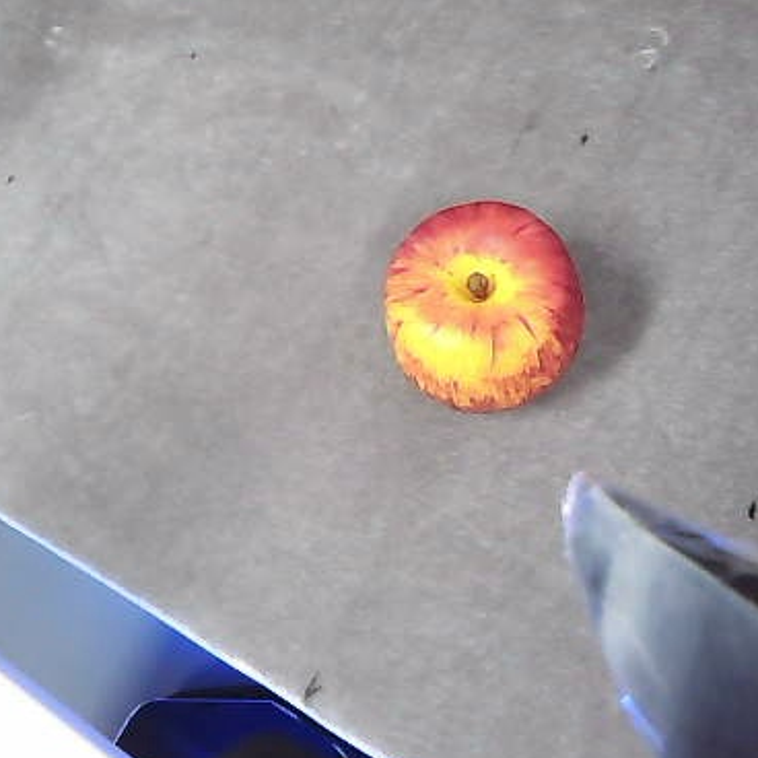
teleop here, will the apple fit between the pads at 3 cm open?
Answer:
No.
